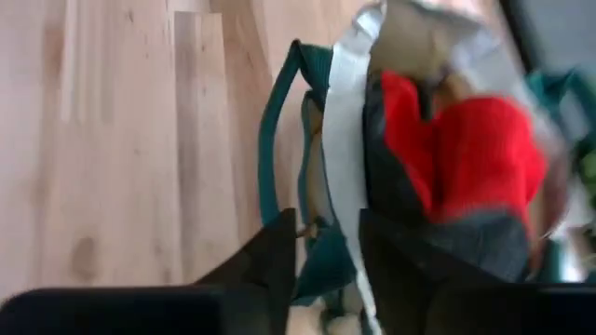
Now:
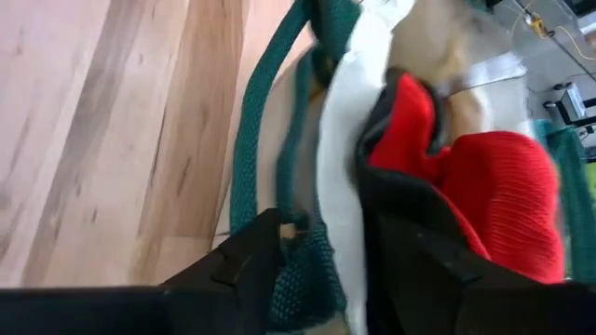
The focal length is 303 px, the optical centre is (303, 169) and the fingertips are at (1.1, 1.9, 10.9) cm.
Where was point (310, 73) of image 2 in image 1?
[312, 110]
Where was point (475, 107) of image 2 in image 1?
[464, 81]
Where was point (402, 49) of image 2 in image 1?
[392, 53]
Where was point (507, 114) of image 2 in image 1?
[498, 79]
